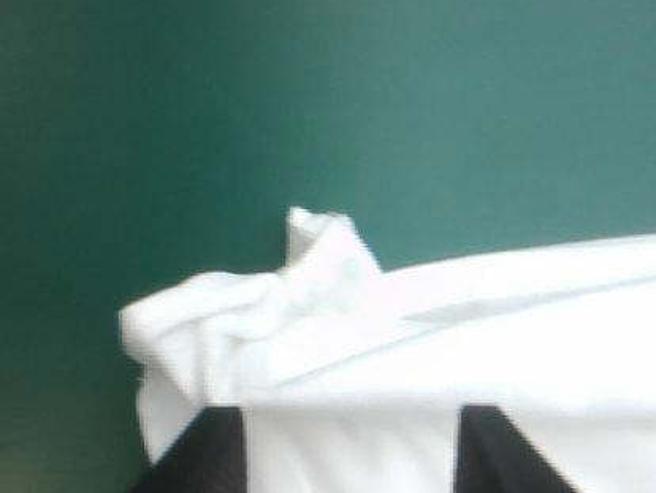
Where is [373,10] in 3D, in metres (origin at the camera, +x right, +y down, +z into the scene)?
(0.018, -0.095, 0.315)

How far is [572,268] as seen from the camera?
0.971ft

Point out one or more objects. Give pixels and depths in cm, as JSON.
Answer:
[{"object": "T-shirt", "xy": [561, 341], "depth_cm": 28.6}]

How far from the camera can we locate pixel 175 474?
3.68 inches

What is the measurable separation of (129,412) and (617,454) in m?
0.18

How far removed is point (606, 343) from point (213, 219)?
0.509 feet

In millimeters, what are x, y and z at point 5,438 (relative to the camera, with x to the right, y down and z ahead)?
(-120, 72, 297)

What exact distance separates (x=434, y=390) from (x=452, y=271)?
4.7 cm

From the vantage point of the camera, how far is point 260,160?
0.31 meters

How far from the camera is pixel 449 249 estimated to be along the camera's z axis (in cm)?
31.1

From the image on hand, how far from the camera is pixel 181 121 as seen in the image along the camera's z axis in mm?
311

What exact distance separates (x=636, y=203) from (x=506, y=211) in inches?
2.02

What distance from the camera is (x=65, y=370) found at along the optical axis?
0.30 metres

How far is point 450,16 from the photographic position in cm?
31.7

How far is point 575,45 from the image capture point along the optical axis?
0.31 meters
